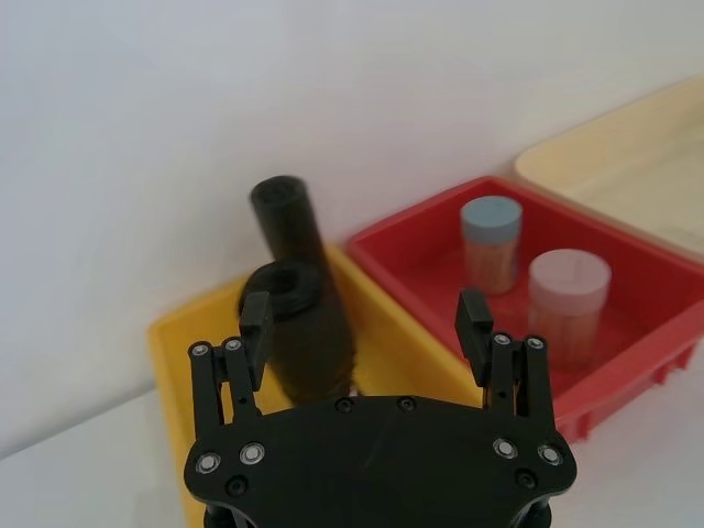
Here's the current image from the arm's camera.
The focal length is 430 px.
Would you say the spot at pixel (249, 251) lies more than 300 mm from where the camera is? Write 1 for yes and 0 for no.
1
What distance is there between the spot at pixel (689, 408) and the spot at pixel (249, 251), in millimetres?
370 mm.
Taking the spot at pixel (18, 100) as the reference, how far behind it is the spot at pixel (362, 98) in depth, in millimetres?
96 mm.
What depth does the camera see the spot at pixel (689, 408) at, in millimetres?
305 mm.
How much more distant from the viewpoint is the spot at pixel (19, 66) than the spot at pixel (289, 348), in millimetres?
53 mm.
